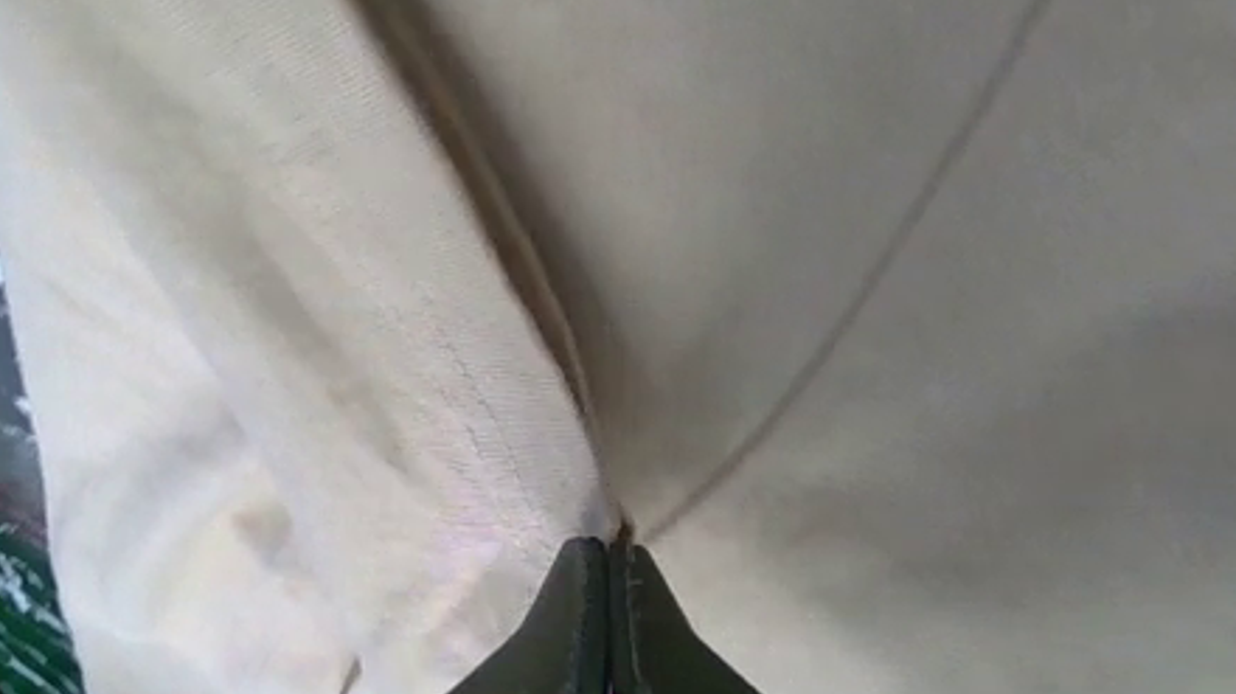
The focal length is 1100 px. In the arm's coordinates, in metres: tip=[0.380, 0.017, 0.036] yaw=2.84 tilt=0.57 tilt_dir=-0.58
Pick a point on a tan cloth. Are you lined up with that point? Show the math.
Tan cloth: pixel (976, 147)
Going straight down, the gripper lands at: (666, 498)
Offset right in the picture ≈ 0.033 m
Offset up in the picture ≈ 0.064 m
Picture right, in the arm's axes = (cos(yaw), sin(yaw)) = (cos(2.84), sin(2.84)) = (-0.955, 0.297)
Picture up, in the arm's axes = (-sin(yaw), cos(yaw)) = (-0.297, -0.955)
Move = offset right × picture right + offset up × picture up = 0.033 × (-0.955, 0.297) + 0.064 × (-0.297, -0.955) = (-0.051, -0.051) m
Goal = tip + move = (0.380, 0.017) + (-0.051, -0.051) = (0.329, -0.034) m
Length of the move = √((-0.051)² + (-0.051)²) = 0.072 m
Lined up (within 0.02 m)? 0.072 ≥ 0.02, so no
